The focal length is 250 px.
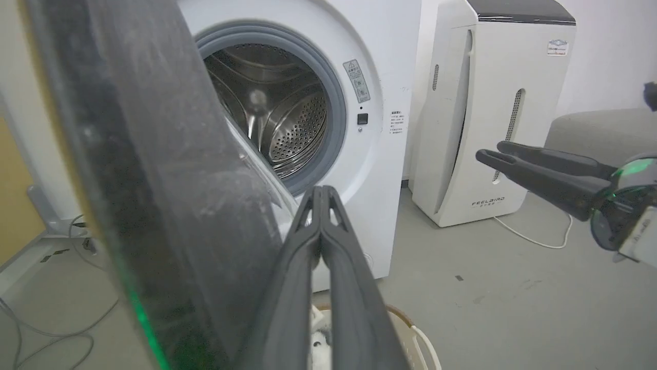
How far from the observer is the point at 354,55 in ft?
1.478

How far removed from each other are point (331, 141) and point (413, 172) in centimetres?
73.5

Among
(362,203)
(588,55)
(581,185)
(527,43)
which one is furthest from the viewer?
(588,55)

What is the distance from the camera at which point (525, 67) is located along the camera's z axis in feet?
2.305

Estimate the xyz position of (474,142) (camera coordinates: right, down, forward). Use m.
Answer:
(0.462, -0.116, 0.767)

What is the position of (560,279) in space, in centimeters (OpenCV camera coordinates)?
(69.6, 29.8, 70.6)

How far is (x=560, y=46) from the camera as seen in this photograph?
0.701 metres

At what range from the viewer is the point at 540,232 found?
0.895 metres

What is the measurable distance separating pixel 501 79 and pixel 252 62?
0.718 meters

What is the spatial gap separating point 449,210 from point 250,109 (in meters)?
0.777

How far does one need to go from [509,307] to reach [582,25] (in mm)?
1284

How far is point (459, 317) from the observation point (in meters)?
0.623

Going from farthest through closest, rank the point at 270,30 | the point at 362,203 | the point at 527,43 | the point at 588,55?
the point at 588,55 > the point at 527,43 > the point at 362,203 > the point at 270,30

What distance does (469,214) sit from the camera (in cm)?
93.1

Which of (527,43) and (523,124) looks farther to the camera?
(523,124)

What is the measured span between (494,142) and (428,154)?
217mm

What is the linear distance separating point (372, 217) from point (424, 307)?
29.2 cm

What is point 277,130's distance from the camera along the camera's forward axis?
0.846 metres

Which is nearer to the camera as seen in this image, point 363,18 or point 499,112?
point 363,18

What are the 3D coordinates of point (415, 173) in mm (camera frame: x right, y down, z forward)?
(376, -22, 1047)

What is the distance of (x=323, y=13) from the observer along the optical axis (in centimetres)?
41.0

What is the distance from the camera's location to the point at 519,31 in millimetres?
658

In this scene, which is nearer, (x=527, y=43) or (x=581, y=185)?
(x=581, y=185)
